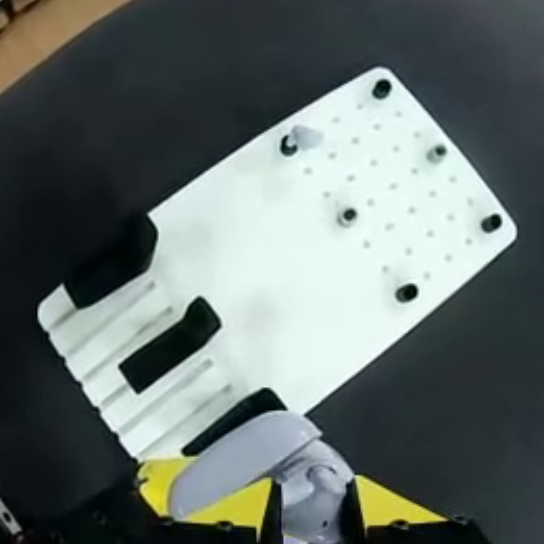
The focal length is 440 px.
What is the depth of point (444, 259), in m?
0.281
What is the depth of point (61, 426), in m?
0.250
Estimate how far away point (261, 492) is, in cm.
10.2
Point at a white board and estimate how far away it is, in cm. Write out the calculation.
Location: (301, 280)
Edges: (202, 176), (351, 377)
Size in the image = √((351 - 202)² + (377 - 176)²) = 250 px
Real size ≈ 15.8 cm
Depth = focal length × real size / size in the image = 440 × 15.8 / 250 = 27.8 cm
